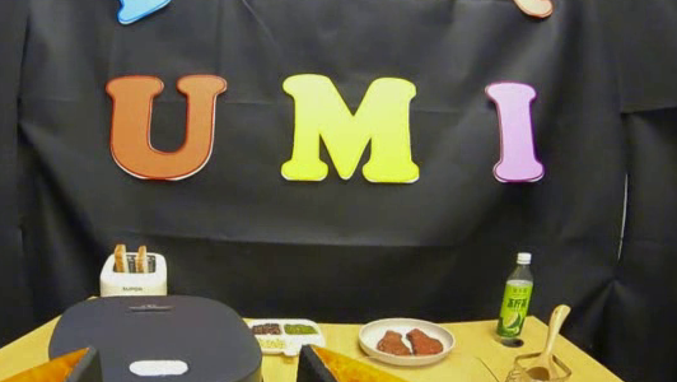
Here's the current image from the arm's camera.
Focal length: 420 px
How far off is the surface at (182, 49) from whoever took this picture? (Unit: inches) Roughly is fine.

Roughly 36 in.

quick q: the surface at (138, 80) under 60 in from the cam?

yes

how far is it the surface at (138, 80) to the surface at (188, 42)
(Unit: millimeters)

About 175 mm.

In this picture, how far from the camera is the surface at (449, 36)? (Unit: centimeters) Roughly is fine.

Close to 100 cm.

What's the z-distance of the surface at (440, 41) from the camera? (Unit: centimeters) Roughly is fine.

Approximately 100 cm.

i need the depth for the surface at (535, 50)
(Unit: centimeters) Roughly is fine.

Somewhere near 99 cm.

